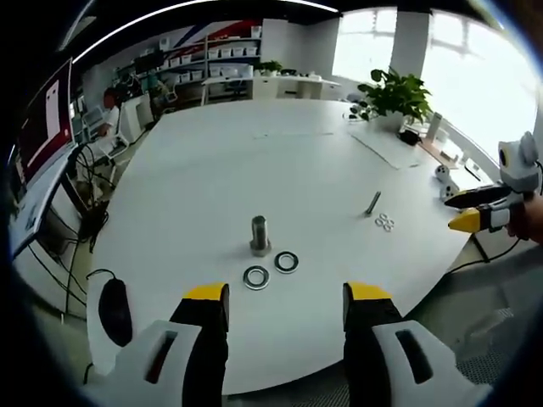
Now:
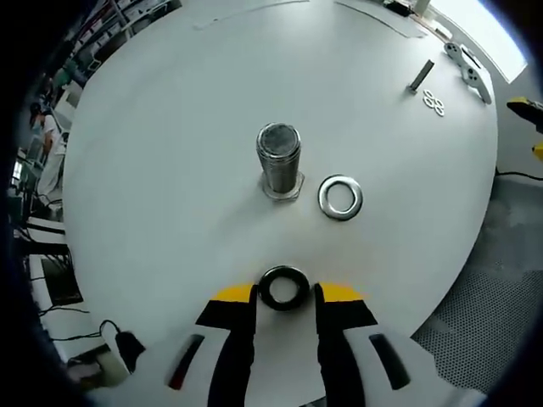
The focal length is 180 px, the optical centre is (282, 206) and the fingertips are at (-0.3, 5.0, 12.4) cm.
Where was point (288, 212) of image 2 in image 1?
[258, 260]
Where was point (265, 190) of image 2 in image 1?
[252, 247]
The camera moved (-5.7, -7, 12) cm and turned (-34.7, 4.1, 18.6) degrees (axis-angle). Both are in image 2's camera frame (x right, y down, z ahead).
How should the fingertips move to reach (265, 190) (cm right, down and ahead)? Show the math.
Same point in image 1: (252, 247)
Lens distortion: too large to triangulate
Depth ≈ 13.2 cm
Right of the camera = (x - centre x) · depth / focal length = (265 - 282) · 13.2 / 180 = -1.2 cm
Down from the camera = (y - centre y) · depth / focal length = (190 - 206) · 13.2 / 180 = -1.2 cm
From the fingertips = (right, down, depth) - fingertips = (-1.2, -1.2, 13.2) - (-0.3, 5.0, 12.4) = (-0.9, -6.2, 0.8) cm
If I closed now, would that point be between the fingertips? no
